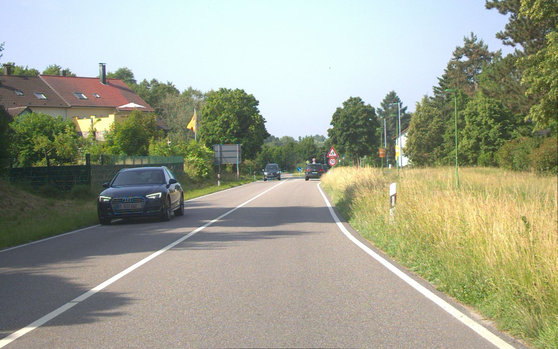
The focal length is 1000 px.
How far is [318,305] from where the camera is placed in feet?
33.9

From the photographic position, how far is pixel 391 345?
8150 mm

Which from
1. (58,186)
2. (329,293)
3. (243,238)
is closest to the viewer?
(329,293)

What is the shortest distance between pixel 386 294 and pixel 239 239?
7.70 metres

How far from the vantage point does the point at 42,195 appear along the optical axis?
3551cm

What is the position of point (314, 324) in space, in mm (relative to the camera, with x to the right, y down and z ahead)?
(343, 1403, 9174)

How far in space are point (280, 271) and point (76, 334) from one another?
4981 mm

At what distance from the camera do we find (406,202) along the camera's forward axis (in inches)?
739

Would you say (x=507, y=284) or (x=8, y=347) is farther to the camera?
(x=507, y=284)

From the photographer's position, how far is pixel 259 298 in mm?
10864

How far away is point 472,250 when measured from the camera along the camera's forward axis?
11.2 meters

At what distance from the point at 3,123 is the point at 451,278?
77.9 ft

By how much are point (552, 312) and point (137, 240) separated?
11.9 metres

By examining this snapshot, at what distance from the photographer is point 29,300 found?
432 inches

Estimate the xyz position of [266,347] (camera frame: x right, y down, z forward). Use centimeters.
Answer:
(-9, 142, 804)

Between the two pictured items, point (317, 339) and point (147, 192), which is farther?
point (147, 192)

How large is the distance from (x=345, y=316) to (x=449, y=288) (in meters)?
2.17

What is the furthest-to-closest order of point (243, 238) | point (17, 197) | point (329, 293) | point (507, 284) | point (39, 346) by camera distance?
point (17, 197) → point (243, 238) → point (329, 293) → point (507, 284) → point (39, 346)

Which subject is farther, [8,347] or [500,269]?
[500,269]

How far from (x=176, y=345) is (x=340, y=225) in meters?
14.6

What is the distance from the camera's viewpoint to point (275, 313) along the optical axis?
32.4 feet

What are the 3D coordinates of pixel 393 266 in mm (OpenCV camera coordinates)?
(1640, 1334, 13979)

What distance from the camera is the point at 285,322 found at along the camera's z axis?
9.30m
